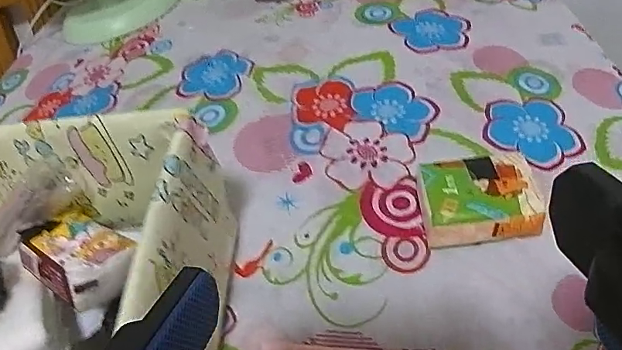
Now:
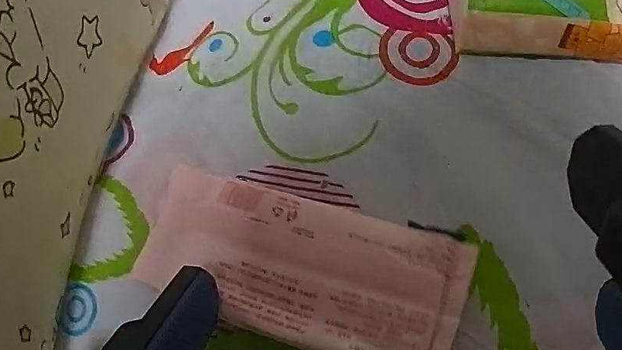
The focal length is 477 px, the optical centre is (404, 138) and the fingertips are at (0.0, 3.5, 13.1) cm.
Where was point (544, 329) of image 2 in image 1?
out of view
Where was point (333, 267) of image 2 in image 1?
out of view
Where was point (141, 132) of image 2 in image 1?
[241, 316]
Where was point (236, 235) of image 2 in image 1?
out of view
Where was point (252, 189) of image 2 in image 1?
[319, 347]
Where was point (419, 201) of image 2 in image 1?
[415, 341]
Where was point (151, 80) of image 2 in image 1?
[239, 281]
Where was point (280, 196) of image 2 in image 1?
[335, 349]
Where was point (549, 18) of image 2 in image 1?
[483, 222]
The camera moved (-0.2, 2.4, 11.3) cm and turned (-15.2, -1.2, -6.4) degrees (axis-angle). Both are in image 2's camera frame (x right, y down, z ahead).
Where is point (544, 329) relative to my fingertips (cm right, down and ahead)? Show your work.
Same point in image 1: out of view, so can't triangulate
Estimated depth ≈ 12.1 cm
Right of the camera ≈ 3.9 cm
Down from the camera ≈ 5.3 cm
From the fingertips = (right, down, depth) - fingertips = (3.9, 5.3, 12.1) - (0.0, 3.5, 13.1) = (3.9, 1.8, -1.0) cm
If I closed now, would that point be between the fingertips? maybe
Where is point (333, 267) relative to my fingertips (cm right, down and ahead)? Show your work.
Same point in image 1: out of view, so can't triangulate
Estimated depth ≈ 12.0 cm
Right of the camera = (x - centre x) * depth / focal length = (333 - 404) * 12.0 / 477 = -1.8 cm
Down from the camera = (y - centre y) * depth / focal length = (267 - 138) * 12.0 / 477 = 3.2 cm
From the fingertips = (right, down, depth) - fingertips = (-1.8, 3.2, 12.0) - (0.0, 3.5, 13.1) = (-1.8, -0.3, -1.1) cm
If I closed now, would that point be between the fingertips? yes
